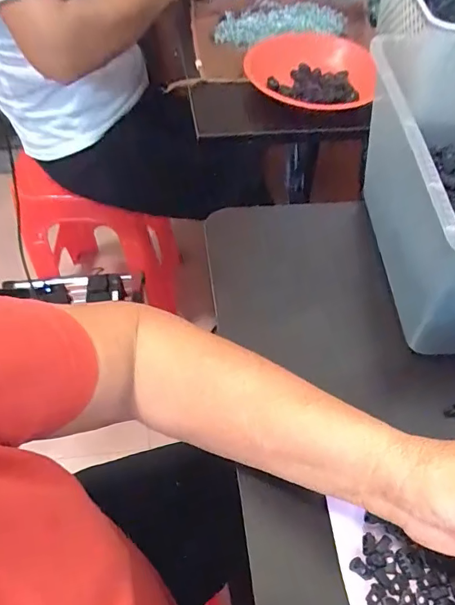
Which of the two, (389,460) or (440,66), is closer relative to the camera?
(389,460)

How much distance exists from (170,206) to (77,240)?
56.2 cm

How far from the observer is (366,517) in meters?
0.28

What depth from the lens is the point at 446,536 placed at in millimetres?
191

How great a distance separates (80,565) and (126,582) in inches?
1.90

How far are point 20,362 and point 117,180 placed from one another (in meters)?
0.81

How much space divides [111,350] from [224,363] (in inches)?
2.98

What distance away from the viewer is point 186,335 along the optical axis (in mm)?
310

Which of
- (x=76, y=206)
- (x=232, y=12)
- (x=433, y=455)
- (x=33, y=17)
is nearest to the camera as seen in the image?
(x=433, y=455)

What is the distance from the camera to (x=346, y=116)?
64.7 centimetres

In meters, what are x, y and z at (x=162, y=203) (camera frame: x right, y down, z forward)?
(-0.137, -0.195, 1.046)

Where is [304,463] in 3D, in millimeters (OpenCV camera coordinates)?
(47, 99, 239)

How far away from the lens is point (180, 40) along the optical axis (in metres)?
1.01

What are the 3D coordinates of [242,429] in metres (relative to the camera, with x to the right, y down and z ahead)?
(0.010, 0.084, 0.261)

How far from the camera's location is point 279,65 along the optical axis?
0.74 meters

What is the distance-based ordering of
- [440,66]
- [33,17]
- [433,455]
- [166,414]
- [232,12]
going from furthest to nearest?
1. [232,12]
2. [33,17]
3. [440,66]
4. [166,414]
5. [433,455]

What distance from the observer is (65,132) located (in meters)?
0.92

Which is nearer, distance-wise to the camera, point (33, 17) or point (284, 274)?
point (284, 274)

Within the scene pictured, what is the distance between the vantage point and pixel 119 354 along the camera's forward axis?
0.963 ft

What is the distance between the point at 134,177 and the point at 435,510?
93.8 cm

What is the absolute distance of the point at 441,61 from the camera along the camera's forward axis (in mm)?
584

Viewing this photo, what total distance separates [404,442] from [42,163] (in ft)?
3.10

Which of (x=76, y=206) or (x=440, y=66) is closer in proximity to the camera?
(x=440, y=66)
